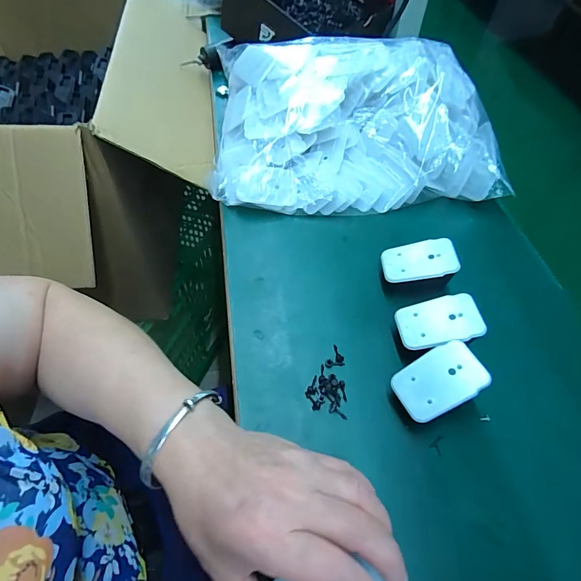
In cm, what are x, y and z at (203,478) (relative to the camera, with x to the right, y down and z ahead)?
(-4.8, 10.2, 20.4)

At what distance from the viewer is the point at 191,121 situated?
58.3 cm

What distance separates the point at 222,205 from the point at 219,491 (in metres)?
0.32

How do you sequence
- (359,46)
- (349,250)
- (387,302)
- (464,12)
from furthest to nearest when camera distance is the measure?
1. (464,12)
2. (359,46)
3. (349,250)
4. (387,302)

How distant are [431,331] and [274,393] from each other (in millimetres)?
147

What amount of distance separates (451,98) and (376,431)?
38.9cm

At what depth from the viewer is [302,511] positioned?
190mm

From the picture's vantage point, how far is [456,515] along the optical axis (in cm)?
27.6

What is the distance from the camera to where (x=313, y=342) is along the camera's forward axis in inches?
13.87

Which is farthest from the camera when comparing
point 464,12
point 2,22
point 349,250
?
point 464,12

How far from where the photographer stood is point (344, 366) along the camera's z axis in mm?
339

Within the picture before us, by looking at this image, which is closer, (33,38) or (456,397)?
(456,397)

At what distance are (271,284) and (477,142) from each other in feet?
0.94

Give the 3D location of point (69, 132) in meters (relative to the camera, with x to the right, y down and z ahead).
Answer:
(-0.241, -0.172, 0.409)

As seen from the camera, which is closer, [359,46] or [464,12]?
[359,46]

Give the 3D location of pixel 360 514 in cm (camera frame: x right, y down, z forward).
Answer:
(3.7, 11.7, 19.6)

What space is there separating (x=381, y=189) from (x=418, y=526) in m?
0.34

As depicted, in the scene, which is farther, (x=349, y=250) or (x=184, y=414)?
(x=349, y=250)

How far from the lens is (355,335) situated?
1.178 ft

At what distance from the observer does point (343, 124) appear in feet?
1.45

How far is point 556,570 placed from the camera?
0.832ft

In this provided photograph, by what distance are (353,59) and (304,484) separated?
1.549 feet

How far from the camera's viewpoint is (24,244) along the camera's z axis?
16.55 inches
